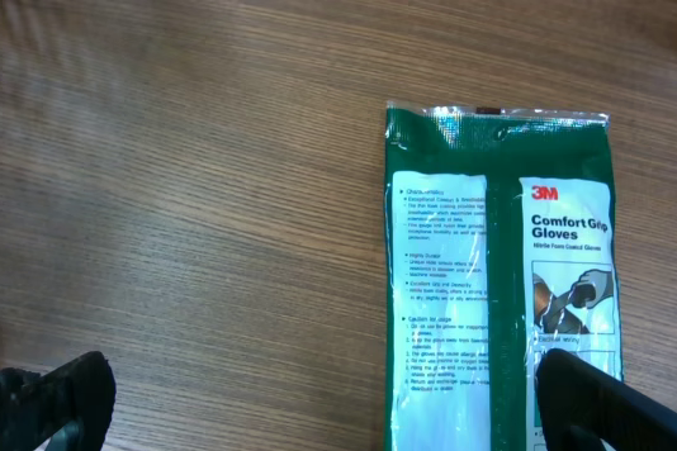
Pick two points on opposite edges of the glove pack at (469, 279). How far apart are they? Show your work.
Physical size ~ 13.0 cm
Edges: (387, 279), (618, 279)
Size in the image = 618 - 387 = 231 px
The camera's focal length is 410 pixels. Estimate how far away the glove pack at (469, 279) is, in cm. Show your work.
Distance = focal length * physical size / size in the image = 410 * 13.0 / 231 = 23.1 cm
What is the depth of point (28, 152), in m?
0.23
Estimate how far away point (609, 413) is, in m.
0.07
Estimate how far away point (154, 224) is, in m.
0.23
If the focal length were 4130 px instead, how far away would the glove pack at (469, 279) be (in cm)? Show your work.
Distance = focal length * physical size / size in the image = 4130 * 13.0 / 231 = 232.4 cm
